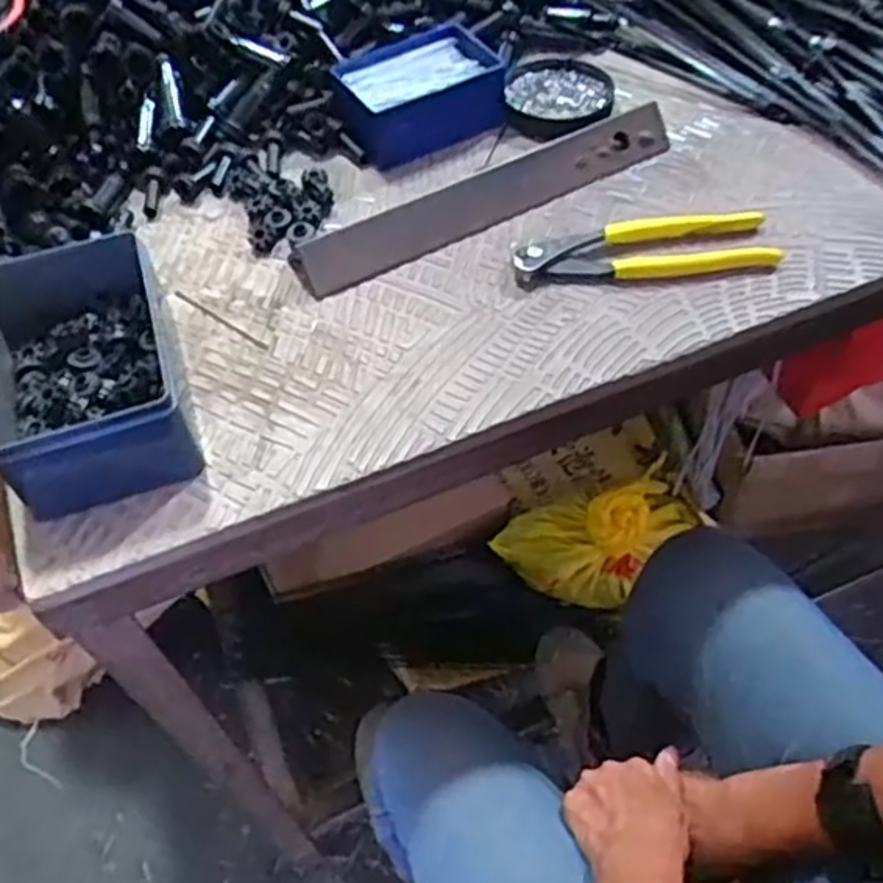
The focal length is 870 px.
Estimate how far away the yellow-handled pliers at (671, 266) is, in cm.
57.4
